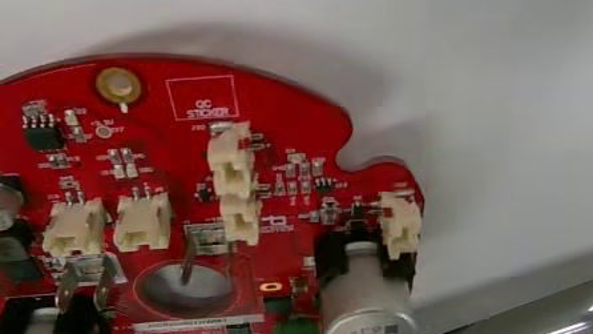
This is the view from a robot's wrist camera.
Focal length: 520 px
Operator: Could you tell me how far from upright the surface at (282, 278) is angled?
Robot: approximately 85 degrees
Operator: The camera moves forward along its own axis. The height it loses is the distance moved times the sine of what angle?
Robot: approximately 56 degrees
